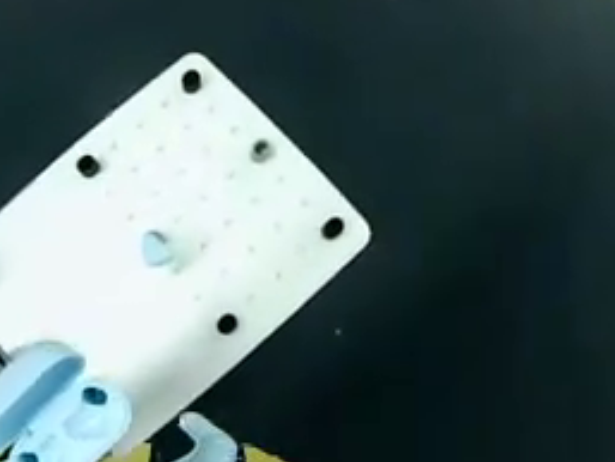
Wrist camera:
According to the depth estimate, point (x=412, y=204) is 31 centimeters from the camera.
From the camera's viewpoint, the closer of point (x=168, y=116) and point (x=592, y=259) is point (x=168, y=116).
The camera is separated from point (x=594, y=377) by 32 centimeters.
